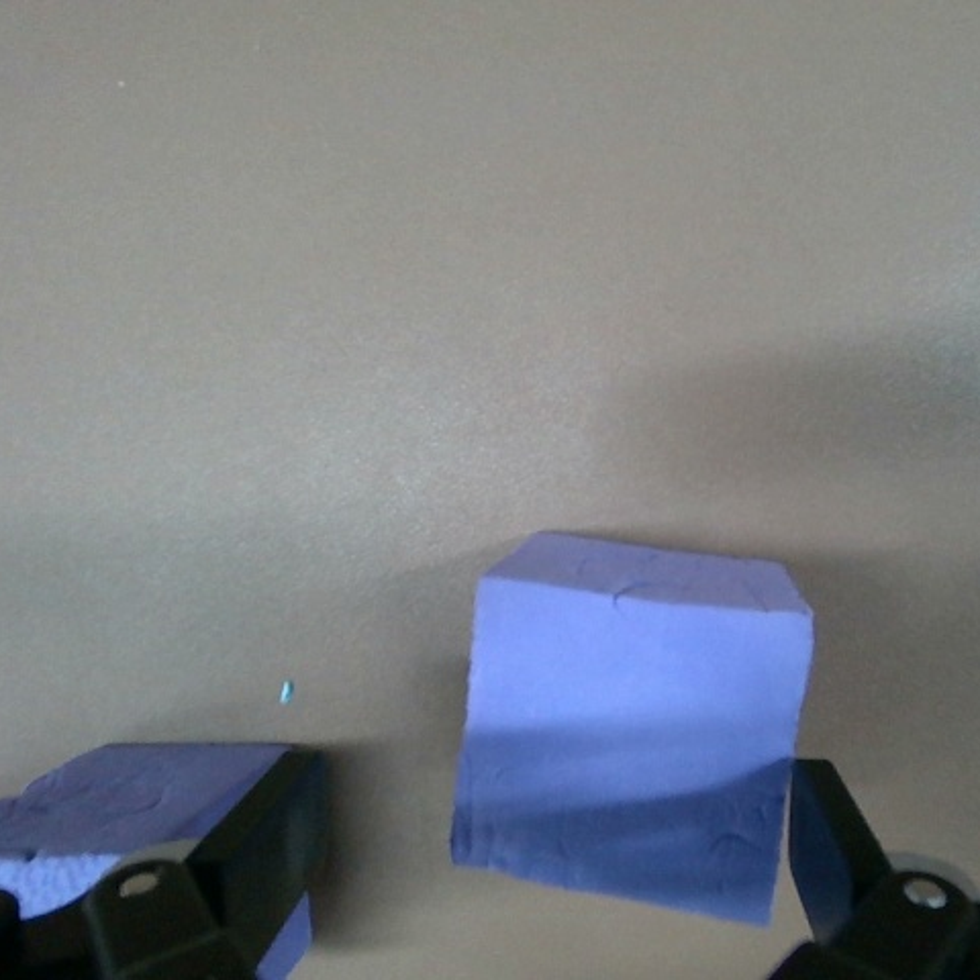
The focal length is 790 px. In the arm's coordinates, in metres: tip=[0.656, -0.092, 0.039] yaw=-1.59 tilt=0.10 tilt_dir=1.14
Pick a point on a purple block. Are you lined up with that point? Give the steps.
Purple block: pixel (635, 727)
Going straight down, the gripper lands at: (559, 797)
Error right in the image ≈ 0.018 m
Error up in the image ≈ 0.022 m
Image right, in the arm's axes = (cos(yaw), sin(yaw)) = (cos(-1.59), sin(-1.59)) = (-0.019, -1.000)
Image up, in the arm's axes = (-sin(yaw), cos(yaw)) = (1.000, -0.019)
Move = error right · image right + error up · image up = 0.018 · (-0.019, -1.000) + 0.022 · (1.000, -0.019) = (0.022, -0.018) m
New position = tip + move = (0.656, -0.092) + (0.022, -0.018) = (0.678, -0.110) m
Length of the move = √(0.022² + (-0.018)²) = 0.028 m
Lined up (within 0.02 m)? 0.028 ≥ 0.02, so no
